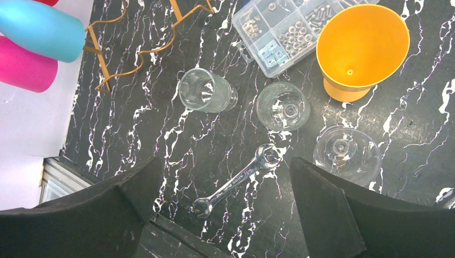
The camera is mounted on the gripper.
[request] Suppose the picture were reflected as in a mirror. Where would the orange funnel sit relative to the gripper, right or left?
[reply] Left
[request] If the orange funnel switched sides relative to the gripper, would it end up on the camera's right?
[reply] No
